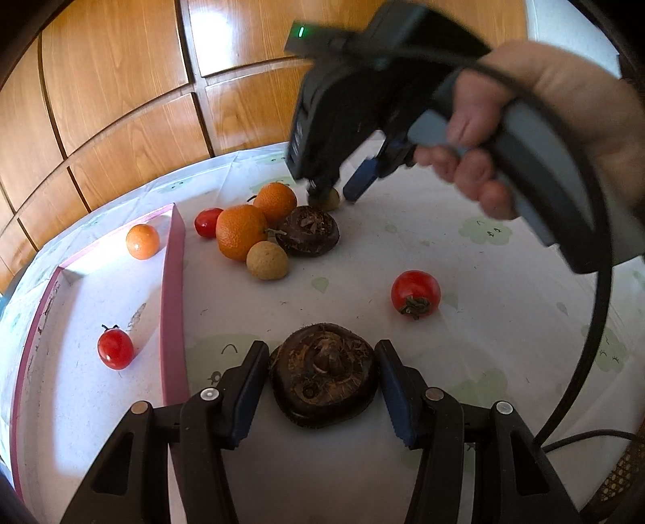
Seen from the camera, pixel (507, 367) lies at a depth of 101 mm.
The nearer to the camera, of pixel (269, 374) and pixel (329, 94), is pixel (329, 94).
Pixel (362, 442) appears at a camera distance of 90 mm.
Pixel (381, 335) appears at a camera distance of 128 mm.
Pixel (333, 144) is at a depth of 120 mm.
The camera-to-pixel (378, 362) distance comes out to 100 mm.
